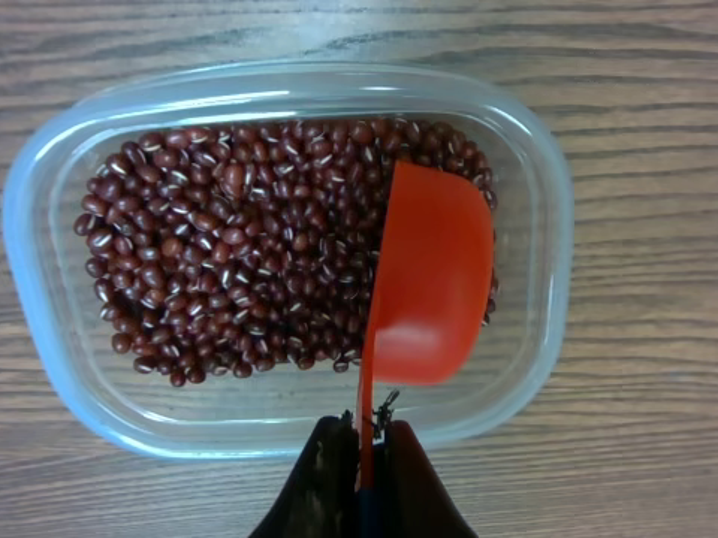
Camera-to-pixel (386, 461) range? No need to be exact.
It's roughly 8 centimetres from the lens.

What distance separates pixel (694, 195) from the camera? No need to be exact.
It's about 21 centimetres away.

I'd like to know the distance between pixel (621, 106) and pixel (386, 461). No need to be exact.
Estimated: 19 centimetres.

